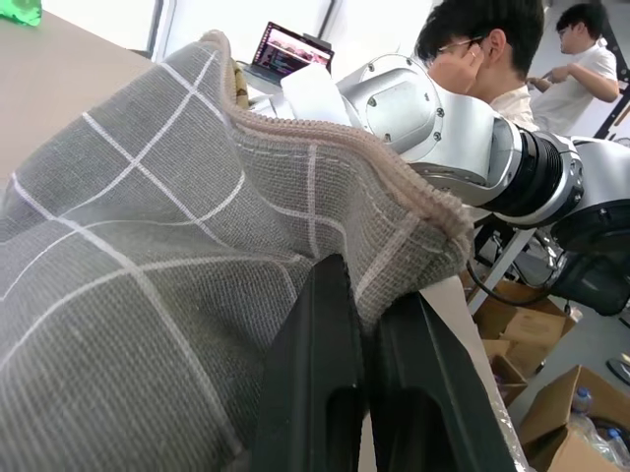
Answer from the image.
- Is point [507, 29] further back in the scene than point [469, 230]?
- yes
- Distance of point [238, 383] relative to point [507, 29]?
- The straight-line distance between point [507, 29] and point [238, 383] is 103.8 cm.
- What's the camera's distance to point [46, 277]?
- Point [46, 277] sits 7.6 cm from the camera.
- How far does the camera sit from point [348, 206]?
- The depth of point [348, 206] is 7.9 cm.
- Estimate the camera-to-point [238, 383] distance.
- In this image, the depth of point [238, 383] is roughly 7.6 cm.
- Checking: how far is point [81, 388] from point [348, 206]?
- In the real scene, point [81, 388] and point [348, 206] are separated by 5.7 cm, point to point.
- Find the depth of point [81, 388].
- From where the picture was taken, point [81, 388] is about 6.2 cm away.
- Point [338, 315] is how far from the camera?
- Point [338, 315] is at a depth of 6.4 cm.
